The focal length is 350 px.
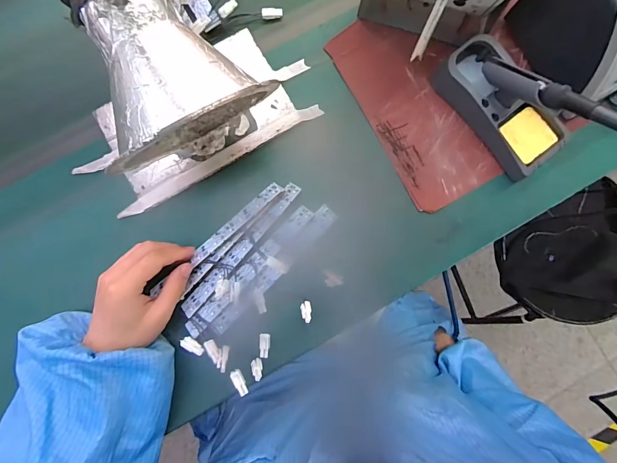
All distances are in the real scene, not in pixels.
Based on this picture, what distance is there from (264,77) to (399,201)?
8.85 inches

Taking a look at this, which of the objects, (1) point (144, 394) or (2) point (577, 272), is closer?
(1) point (144, 394)

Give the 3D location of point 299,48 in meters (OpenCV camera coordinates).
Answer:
(-0.012, -0.233, 0.452)

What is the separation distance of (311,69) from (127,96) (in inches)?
9.61

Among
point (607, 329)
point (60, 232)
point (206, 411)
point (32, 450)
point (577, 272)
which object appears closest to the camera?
point (32, 450)

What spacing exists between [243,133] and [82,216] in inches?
11.25

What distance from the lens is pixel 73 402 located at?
348 mm

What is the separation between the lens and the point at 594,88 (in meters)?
0.392

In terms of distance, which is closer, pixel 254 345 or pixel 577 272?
pixel 254 345

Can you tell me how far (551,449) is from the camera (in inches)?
15.28

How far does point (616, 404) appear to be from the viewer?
3.721 ft

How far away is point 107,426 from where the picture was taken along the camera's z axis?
1.126ft

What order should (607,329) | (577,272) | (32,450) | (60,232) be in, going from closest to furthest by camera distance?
1. (32,450)
2. (60,232)
3. (577,272)
4. (607,329)

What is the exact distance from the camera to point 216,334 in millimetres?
393

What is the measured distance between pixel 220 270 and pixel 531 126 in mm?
407

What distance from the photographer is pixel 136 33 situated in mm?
278

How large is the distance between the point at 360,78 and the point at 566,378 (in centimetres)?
123.3

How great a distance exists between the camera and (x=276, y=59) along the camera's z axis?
0.446 metres

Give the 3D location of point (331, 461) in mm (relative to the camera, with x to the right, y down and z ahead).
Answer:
(21, 208, 321)

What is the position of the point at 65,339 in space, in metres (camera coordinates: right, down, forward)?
(-0.248, 0.110, 0.362)

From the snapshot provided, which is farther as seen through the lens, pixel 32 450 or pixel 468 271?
pixel 468 271

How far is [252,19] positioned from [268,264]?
1.042 ft

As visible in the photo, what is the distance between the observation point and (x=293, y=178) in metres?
0.432
